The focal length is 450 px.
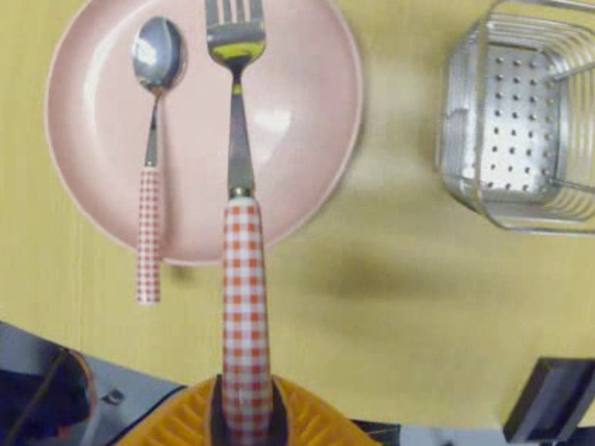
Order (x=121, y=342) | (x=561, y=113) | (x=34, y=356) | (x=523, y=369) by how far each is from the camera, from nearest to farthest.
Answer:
(x=561, y=113)
(x=523, y=369)
(x=121, y=342)
(x=34, y=356)

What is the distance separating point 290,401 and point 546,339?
21.3 centimetres

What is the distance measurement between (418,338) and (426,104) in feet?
0.529

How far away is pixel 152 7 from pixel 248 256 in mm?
218

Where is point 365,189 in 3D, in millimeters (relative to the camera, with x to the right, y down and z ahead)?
(39, -22, 259)

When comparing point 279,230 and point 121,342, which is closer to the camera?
point 279,230

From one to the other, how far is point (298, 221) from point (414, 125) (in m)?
0.091

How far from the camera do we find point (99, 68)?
0.260 metres

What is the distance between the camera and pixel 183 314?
289 mm

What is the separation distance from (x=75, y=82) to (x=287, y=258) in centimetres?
18.9

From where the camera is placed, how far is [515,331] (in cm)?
25.7

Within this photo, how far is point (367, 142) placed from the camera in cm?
25.5

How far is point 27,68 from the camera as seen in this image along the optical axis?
275 mm

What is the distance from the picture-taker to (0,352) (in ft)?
4.135

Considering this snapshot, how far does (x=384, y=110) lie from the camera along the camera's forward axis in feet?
0.820

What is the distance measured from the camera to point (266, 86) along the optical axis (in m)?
0.253

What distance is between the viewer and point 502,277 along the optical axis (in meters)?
0.254

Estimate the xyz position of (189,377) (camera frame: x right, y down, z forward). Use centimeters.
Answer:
(-7.4, 12.7, 29.8)

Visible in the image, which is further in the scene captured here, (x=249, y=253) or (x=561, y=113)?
(x=561, y=113)

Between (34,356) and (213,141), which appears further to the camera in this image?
(34,356)

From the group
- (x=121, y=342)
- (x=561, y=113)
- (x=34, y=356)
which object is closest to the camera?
(x=561, y=113)

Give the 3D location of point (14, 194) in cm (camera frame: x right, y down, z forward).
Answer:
(-21.2, -2.0, 29.3)

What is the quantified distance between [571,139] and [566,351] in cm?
15.7
